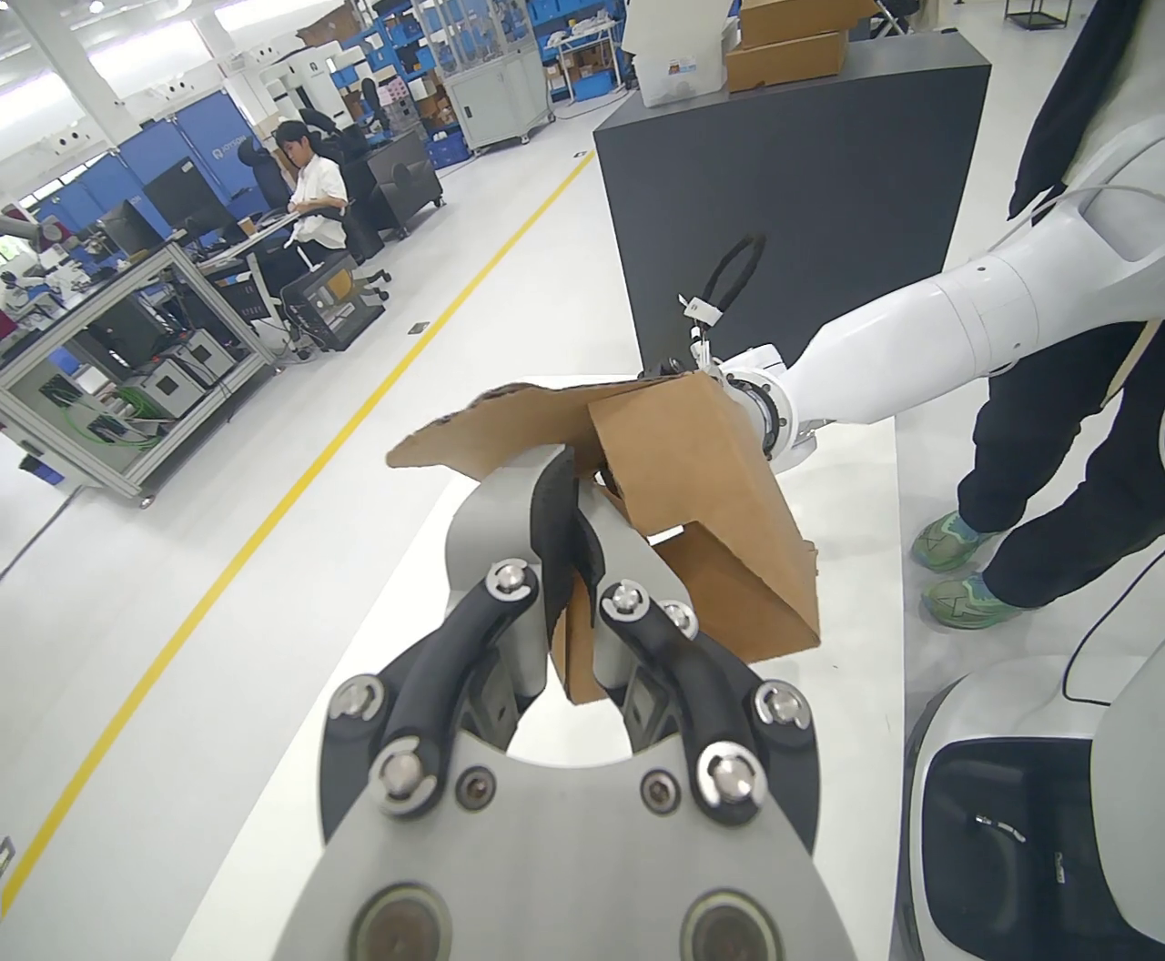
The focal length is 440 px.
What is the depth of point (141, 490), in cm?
238.4
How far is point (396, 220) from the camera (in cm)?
379.6
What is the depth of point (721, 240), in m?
1.002
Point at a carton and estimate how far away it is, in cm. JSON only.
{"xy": [819, 55], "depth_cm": 73.6}
